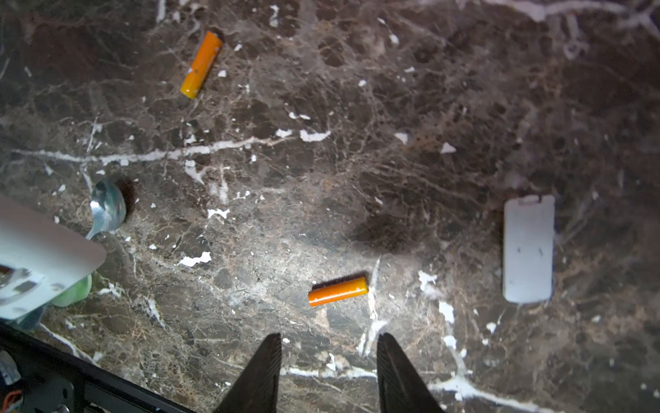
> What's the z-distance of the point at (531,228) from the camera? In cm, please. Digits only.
13.2
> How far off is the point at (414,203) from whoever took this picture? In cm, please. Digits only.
15.1
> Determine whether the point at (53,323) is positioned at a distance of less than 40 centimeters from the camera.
Yep
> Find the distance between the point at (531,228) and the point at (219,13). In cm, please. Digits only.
23.9
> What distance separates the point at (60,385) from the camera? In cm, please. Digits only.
23.2
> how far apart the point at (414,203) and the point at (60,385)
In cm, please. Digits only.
37.6
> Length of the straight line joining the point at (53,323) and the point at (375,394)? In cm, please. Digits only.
32.7
